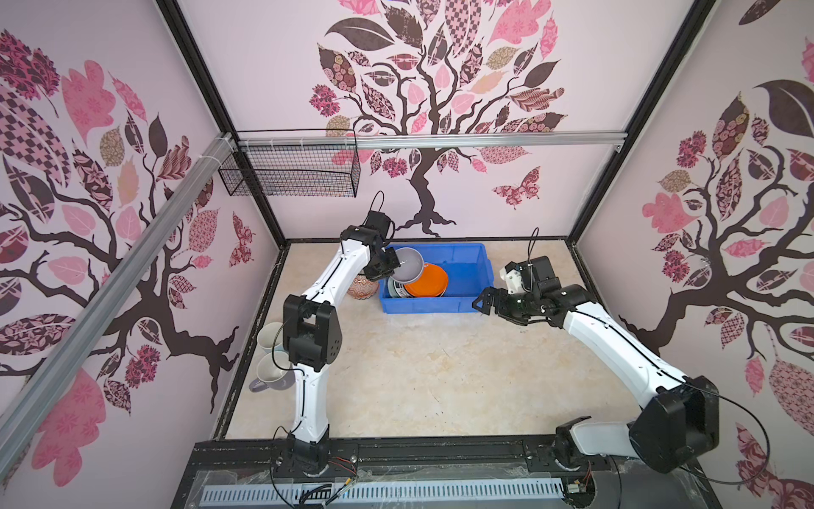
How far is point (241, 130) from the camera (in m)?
0.91
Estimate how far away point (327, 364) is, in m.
0.58
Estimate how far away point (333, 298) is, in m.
0.56
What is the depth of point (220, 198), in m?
0.84
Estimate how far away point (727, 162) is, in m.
0.67
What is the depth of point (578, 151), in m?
1.02
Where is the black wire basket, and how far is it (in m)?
(246, 171), 0.977 m
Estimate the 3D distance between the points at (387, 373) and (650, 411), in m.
0.64
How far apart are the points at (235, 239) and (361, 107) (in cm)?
56.3
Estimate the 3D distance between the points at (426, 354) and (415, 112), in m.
0.72
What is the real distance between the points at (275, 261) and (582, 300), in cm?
109.4
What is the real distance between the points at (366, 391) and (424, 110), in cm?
82.1
